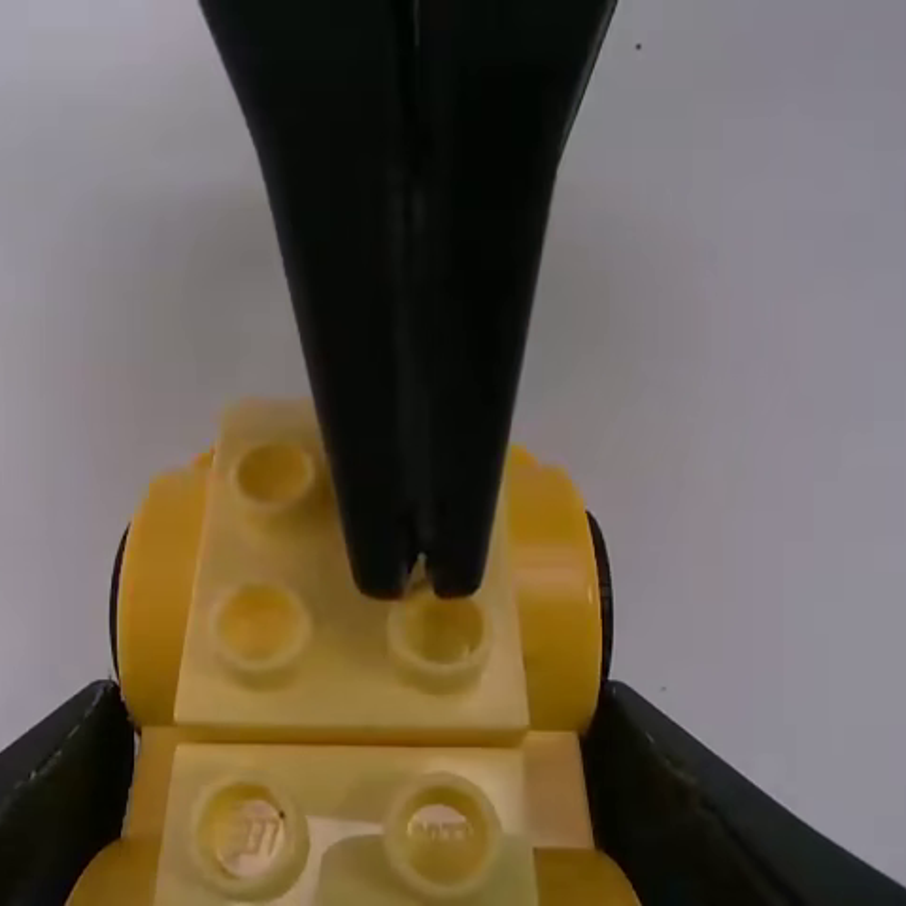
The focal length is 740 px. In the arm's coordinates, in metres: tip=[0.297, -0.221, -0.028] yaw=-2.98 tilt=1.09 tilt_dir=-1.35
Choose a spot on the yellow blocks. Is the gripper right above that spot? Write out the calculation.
Yellow blocks: pixel (265, 625)
Spot straight below the gripper: (350, 727)
Error right in the image ≈ -0.004 m
Error up in the image ≈ 0.000 m
Image right, in the arm's axes = (cos(yaw), sin(yaw)) = (cos(-2.98), sin(-2.98)) = (-0.987, -0.161)
Image up, in the arm's axes = (-sin(yaw), cos(yaw)) = (0.161, -0.987)
Move = error right * image right + error up * image up = -0.004 * (-0.987, -0.161) + 0.000 * (0.161, -0.987) = (0.004, 0.001) m
Goal = tip + move = (0.297, -0.221) + (0.004, 0.001) = (0.301, -0.220) m
Distance to move = sqrt(0.004^2 + 0.001^2) = 0.004 m
Lined up (within 0.02 m)? 0.004 < 0.02, so yes
